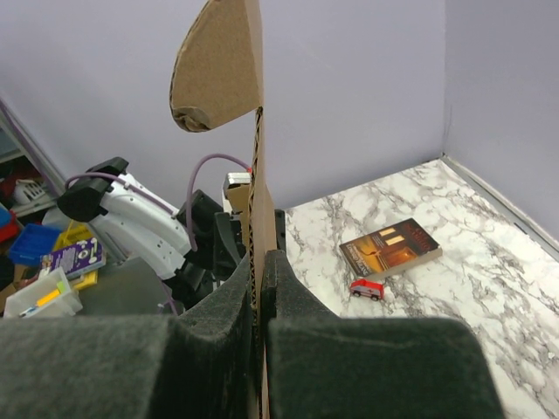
(1) Depth of point (496, 170) from the viewer?
A) 171 cm
B) 244 cm
C) 85 cm
D) 120 cm
Solution: C)
(2) What's the z-distance of point (42, 250) from the camera?
A) 211 cm
B) 50 cm
C) 434 cm
D) 103 cm
Solution: A)
(3) Guess how far point (489, 293) is from the lens.
A) 67 cm
B) 145 cm
Solution: A)
(4) Point (258, 196) — depth?
A) 12 cm
B) 8 cm
Solution: A)
(5) Which lies at a shorter distance from the camera: point (3, 97) or point (213, 115)?
A) point (213, 115)
B) point (3, 97)
Solution: A)
(6) Say the depth of point (535, 78).
A) 65 cm
B) 131 cm
Solution: A)
(7) How far does point (496, 170) sit from point (3, 97)?
A) 114 cm
B) 260 cm
C) 392 cm
D) 173 cm
Solution: A)
